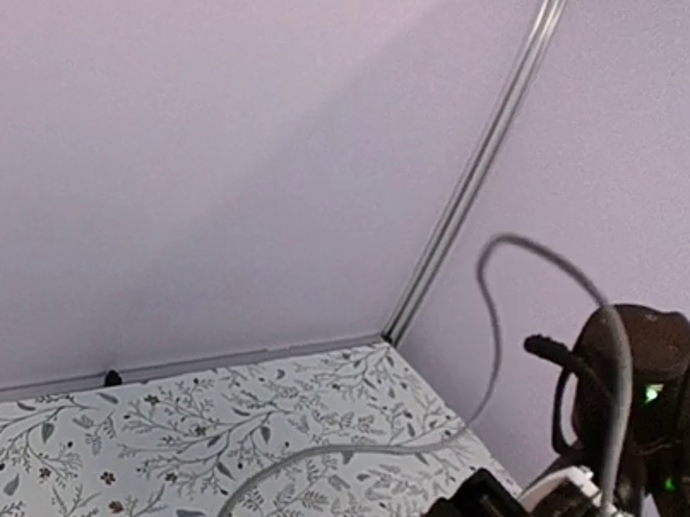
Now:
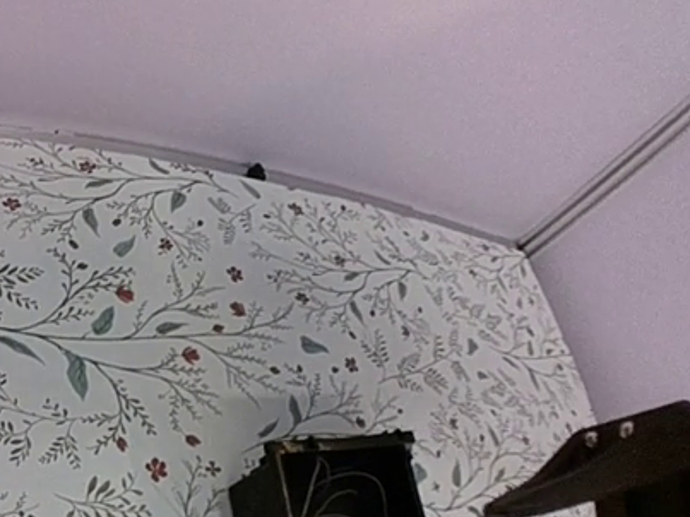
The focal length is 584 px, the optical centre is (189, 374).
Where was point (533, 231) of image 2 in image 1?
[392, 318]
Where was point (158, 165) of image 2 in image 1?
[25, 404]
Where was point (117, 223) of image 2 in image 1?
[2, 467]
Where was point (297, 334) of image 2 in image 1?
[172, 510]
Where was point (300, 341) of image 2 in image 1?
[176, 515]
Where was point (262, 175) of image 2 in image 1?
[117, 379]
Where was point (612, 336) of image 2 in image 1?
[490, 383]
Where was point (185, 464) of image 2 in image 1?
out of view
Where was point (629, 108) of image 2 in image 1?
[425, 182]
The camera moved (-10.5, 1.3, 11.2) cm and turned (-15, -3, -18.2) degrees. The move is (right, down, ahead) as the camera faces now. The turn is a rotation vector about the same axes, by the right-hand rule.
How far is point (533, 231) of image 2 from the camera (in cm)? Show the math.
In image 1: (392, 318)
Lens distortion: too large to triangulate
Estimated depth ≈ 87.1 cm
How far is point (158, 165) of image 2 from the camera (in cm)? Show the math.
In image 1: (25, 404)
Lens distortion: too large to triangulate
Estimated depth ≈ 56.6 cm
